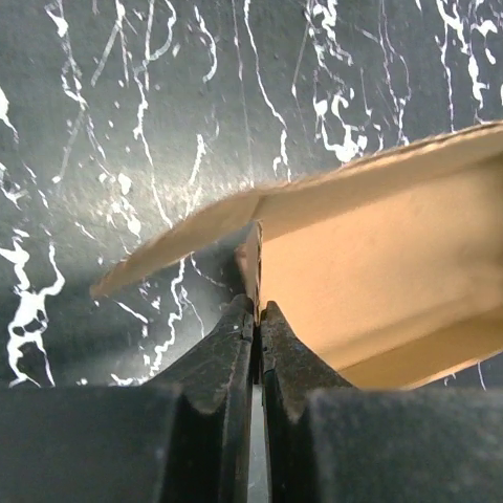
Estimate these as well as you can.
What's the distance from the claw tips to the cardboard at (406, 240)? 148 mm
